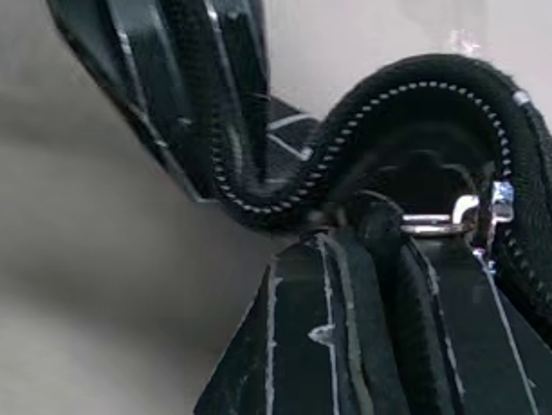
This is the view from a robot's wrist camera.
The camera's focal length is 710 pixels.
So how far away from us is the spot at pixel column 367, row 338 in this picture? roughly 71 mm
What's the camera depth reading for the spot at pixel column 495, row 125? roughly 90 mm
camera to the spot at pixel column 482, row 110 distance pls roughly 91 mm
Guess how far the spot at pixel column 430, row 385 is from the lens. roughly 66 mm
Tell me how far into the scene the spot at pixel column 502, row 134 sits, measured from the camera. roughly 90 mm
